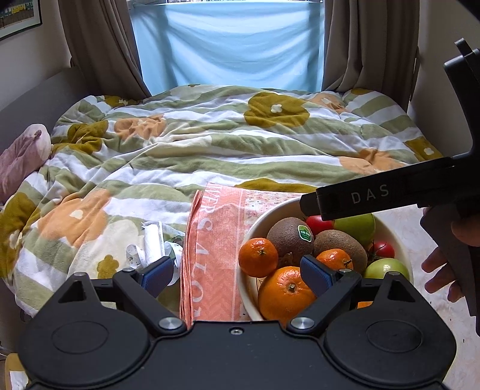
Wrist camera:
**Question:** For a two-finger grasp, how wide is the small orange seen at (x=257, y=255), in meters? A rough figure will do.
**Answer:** It measures about 0.04 meters.

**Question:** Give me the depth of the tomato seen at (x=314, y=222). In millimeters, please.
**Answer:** 246 millimeters, roughly.

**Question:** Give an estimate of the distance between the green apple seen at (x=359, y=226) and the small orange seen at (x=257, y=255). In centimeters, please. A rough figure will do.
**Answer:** 12 centimeters or so.

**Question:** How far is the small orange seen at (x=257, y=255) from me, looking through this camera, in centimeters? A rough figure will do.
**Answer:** It's 19 centimeters away.

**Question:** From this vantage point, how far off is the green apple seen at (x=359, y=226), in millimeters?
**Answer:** Somewhere near 219 millimeters.

